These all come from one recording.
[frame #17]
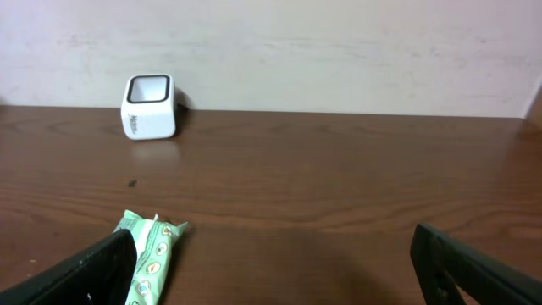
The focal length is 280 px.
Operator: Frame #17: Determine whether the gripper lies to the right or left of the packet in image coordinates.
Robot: right
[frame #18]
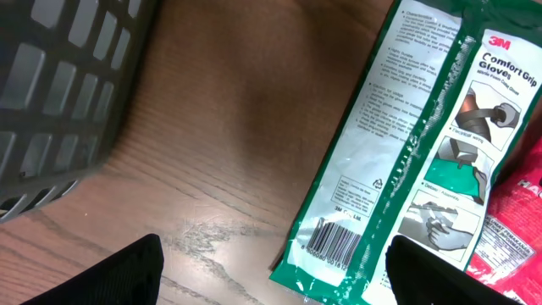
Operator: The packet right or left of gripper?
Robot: right
